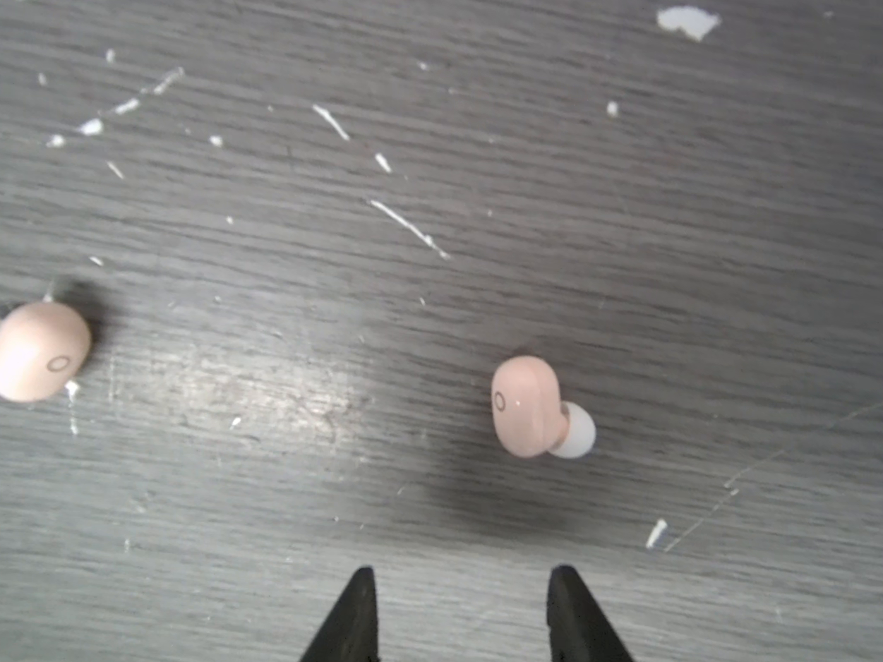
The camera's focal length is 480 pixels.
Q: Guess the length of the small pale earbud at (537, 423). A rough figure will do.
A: 25 millimetres
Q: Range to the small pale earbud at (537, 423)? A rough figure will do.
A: 104 millimetres
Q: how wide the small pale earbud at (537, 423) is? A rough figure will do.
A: 17 millimetres
